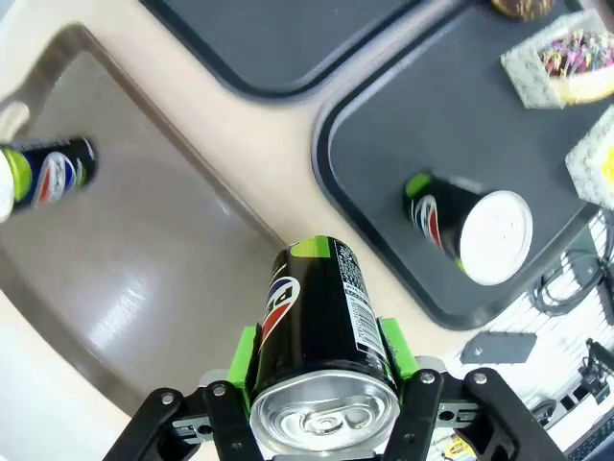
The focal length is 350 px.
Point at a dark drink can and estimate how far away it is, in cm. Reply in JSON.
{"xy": [324, 389], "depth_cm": 9.5}
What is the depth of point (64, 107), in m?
0.24
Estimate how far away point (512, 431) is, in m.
0.07
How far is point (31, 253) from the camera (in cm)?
28.6
